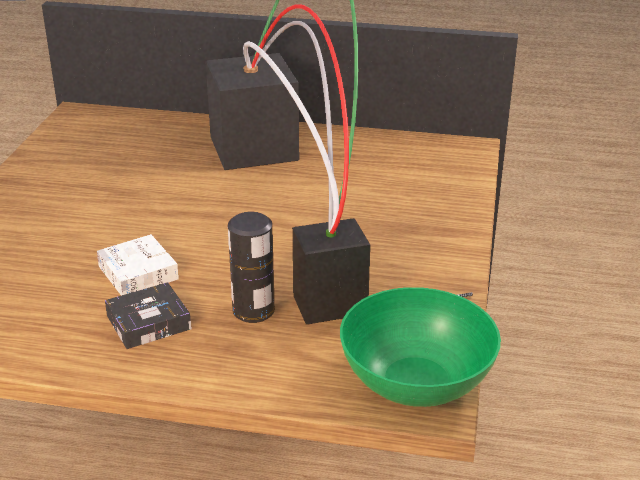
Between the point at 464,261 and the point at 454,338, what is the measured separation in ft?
0.67

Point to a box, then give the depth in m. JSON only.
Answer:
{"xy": [137, 265], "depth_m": 1.282}

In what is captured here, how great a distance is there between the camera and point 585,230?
2.58 meters

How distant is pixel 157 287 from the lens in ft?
4.08

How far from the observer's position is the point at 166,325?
3.902 ft

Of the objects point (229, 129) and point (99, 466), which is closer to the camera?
point (229, 129)

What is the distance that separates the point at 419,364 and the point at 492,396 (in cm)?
93.9

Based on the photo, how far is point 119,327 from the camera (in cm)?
118.2

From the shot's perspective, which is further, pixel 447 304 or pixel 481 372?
pixel 447 304

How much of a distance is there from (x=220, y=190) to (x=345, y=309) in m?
0.37

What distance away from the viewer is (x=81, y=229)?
140.6cm

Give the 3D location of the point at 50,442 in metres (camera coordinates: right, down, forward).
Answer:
(-0.525, 0.395, 1.925)

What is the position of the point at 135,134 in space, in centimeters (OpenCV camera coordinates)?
(-31.0, -17.7, 166.0)

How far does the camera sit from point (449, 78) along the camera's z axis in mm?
1609

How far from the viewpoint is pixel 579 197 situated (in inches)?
107.50

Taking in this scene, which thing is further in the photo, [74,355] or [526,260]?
[526,260]

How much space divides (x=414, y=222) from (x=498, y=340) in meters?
0.37

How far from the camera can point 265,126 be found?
5.026 ft
